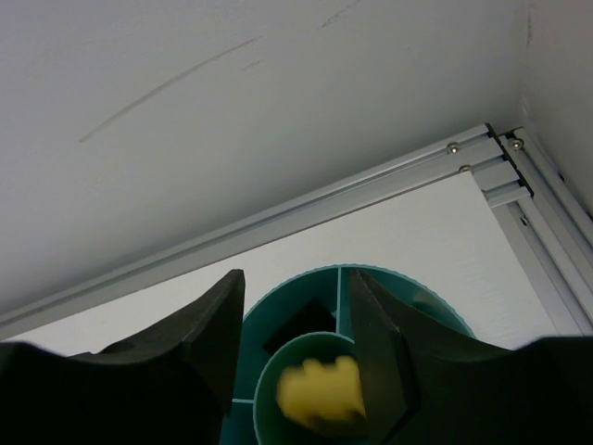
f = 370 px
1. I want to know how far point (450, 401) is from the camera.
Estimated at 0.054 metres.
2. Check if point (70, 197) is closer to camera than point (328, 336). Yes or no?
No.
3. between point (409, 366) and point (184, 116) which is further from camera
The farther one is point (184, 116).
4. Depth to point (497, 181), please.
Somewhere near 0.311 metres.
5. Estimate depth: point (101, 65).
It's roughly 0.259 metres from the lens.
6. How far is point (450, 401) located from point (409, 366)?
About 0.017 metres.
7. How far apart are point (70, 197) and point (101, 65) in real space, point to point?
About 0.156 metres.
